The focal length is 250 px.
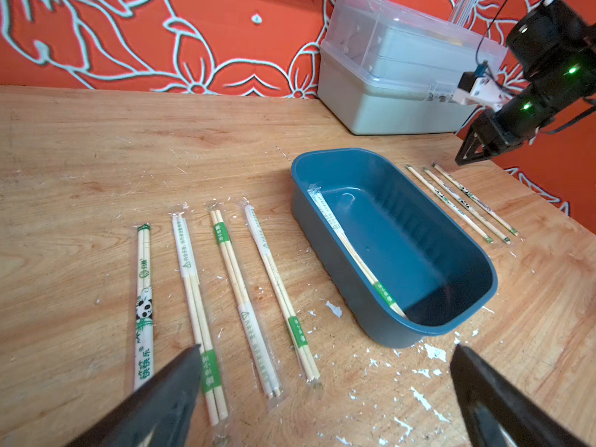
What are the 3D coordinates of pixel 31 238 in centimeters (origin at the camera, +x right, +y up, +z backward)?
(-24.0, -1.3, -25.4)

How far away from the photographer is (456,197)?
1.424 feet

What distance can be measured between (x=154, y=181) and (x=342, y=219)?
242 millimetres

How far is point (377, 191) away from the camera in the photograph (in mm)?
373

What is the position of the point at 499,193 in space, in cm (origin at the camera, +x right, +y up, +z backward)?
(42.2, 5.9, -47.9)

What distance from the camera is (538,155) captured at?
0.581 m

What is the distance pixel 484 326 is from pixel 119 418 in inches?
13.21

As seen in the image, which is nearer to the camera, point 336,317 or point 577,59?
point 336,317

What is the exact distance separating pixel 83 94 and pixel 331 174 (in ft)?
1.351

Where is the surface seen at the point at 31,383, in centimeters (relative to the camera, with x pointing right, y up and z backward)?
(-17.5, -9.9, -18.8)

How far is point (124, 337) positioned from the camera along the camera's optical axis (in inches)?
8.36

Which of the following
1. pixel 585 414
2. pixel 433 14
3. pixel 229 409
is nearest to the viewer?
pixel 229 409

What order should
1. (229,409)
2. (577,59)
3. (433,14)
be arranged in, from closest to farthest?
(229,409)
(577,59)
(433,14)

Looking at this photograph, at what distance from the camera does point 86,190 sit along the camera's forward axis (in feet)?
0.989

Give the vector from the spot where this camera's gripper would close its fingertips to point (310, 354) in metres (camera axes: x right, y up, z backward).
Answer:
(0.002, -0.058, -0.124)

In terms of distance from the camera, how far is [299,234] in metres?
0.312

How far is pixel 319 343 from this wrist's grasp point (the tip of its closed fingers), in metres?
0.147

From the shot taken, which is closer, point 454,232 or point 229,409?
point 229,409

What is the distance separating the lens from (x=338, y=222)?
1.094ft

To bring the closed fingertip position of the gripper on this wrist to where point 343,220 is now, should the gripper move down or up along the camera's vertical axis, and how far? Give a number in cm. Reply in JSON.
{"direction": "up", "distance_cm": 5.2}

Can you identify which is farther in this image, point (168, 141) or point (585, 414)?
point (168, 141)

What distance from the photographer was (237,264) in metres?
0.267

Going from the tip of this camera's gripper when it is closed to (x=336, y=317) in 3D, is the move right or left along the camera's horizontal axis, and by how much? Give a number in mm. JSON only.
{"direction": "right", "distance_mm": 30}

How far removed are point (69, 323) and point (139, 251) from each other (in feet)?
0.228

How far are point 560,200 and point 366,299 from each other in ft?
2.267

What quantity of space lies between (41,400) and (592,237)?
2.625 feet

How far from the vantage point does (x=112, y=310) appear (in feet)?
0.735
